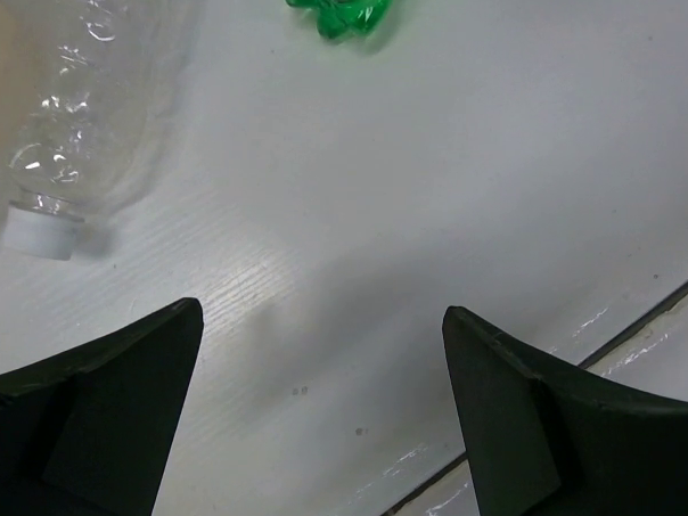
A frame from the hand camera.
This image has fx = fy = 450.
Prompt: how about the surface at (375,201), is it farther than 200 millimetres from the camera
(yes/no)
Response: yes

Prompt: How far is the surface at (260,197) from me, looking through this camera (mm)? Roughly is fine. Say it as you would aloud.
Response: two hundred fifty-nine millimetres

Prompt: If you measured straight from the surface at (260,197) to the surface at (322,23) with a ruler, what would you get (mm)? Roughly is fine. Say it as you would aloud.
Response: one hundred five millimetres

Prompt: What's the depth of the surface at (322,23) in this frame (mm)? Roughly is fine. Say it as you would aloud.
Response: two hundred fifty-five millimetres

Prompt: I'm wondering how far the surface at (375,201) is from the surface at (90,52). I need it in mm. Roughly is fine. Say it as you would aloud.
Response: one hundred eighty-eight millimetres

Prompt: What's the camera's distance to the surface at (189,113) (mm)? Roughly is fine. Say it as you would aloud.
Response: two hundred sixty-one millimetres

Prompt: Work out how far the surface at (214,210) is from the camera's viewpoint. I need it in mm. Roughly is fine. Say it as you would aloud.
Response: two hundred fifty-six millimetres

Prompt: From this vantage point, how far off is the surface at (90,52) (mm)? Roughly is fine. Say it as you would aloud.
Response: two hundred fifty-nine millimetres

